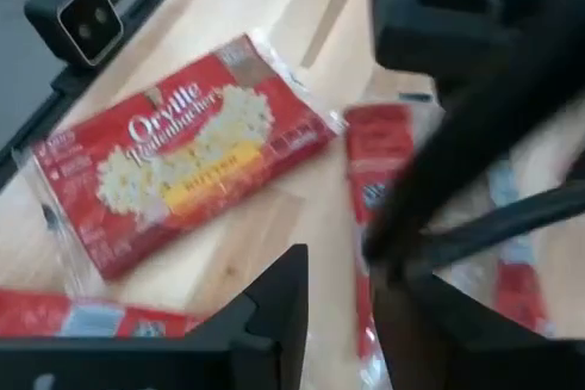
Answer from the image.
how long is the thing, the red popcorn bag near (144, 169)
Report lengths in millimetres. Answer in a sentence. Taking its longest dimension, the red popcorn bag near (144, 169) measures about 176 mm.
whats closer to the camera the red popcorn bag near (144, 169) or the barcode near (93, 320)
Answer in a sentence. From the camera's viewpoint, the closer of the red popcorn bag near (144, 169) and the barcode near (93, 320) is the barcode.
